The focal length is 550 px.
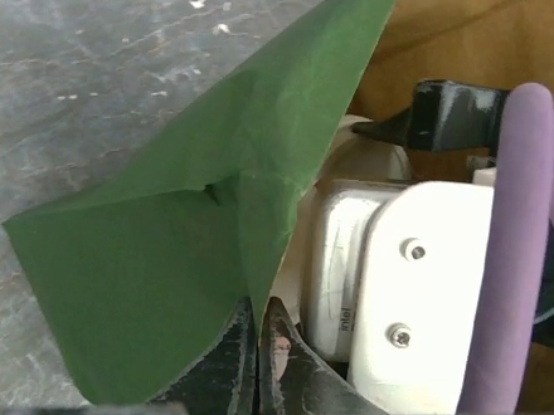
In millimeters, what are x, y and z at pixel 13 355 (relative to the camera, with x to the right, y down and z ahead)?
(-160, 90, 321)

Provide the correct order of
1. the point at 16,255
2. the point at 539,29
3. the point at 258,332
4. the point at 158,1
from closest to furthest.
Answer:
the point at 258,332 → the point at 539,29 → the point at 16,255 → the point at 158,1

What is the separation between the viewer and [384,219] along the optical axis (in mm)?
116

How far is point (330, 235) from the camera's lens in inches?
4.84

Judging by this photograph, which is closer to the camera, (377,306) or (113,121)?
(377,306)

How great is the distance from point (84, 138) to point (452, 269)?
29.7 centimetres

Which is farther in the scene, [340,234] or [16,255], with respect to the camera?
[16,255]

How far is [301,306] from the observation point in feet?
0.425

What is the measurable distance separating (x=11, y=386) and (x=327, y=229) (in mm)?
279

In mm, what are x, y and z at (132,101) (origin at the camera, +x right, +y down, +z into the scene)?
(-99, -72, 376)

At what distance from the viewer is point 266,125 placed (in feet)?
0.420

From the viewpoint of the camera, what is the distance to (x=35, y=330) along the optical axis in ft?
1.077

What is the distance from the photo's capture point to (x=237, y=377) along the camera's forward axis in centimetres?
8.9

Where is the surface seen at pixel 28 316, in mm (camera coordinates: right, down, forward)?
(-153, 67, 328)

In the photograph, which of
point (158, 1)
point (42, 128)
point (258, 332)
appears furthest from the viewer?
point (158, 1)

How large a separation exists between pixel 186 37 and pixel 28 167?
5.78 inches

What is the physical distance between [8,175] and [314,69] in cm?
27.1

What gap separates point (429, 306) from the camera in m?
0.117

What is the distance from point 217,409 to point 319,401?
0.59 inches

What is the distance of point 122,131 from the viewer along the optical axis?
0.370m

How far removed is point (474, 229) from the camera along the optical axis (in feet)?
0.383

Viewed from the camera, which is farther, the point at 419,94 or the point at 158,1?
the point at 158,1

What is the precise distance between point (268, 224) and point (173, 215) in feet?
0.184
